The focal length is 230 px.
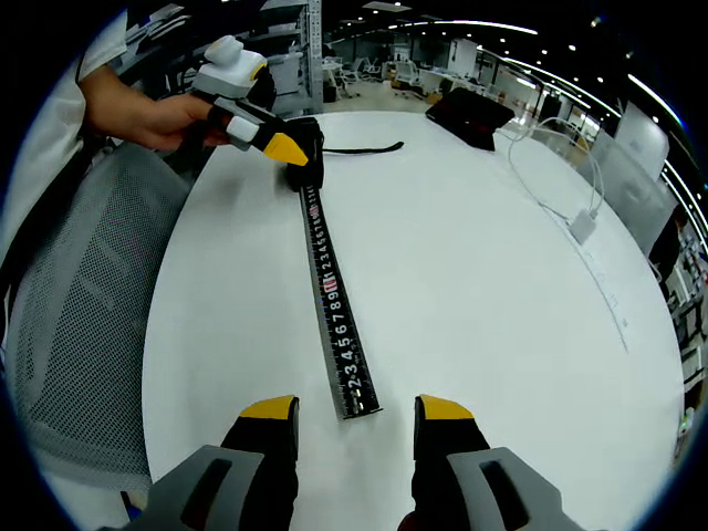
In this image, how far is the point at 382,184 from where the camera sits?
0.939ft

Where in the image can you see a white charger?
(578, 228)

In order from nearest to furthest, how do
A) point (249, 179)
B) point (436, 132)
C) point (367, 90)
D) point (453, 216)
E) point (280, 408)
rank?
point (280, 408)
point (453, 216)
point (249, 179)
point (436, 132)
point (367, 90)

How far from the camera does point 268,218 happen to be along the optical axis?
245 mm

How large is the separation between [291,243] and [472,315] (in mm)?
183

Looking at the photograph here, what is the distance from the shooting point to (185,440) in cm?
11.3

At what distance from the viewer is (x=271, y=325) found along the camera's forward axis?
17.5 centimetres

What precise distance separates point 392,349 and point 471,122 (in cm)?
53.6

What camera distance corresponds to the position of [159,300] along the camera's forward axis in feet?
0.593

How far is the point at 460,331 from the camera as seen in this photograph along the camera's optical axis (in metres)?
0.177

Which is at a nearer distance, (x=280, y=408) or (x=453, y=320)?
(x=280, y=408)

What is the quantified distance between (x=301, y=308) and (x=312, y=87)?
99.6 centimetres

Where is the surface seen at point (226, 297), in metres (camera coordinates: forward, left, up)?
(0.188, 0.118, -0.014)

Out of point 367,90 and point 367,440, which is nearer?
point 367,440

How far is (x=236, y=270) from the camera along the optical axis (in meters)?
0.204

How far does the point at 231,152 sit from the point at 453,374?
511mm

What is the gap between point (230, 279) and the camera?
198mm

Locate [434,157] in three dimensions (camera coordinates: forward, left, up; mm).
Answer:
(345, -132, 213)
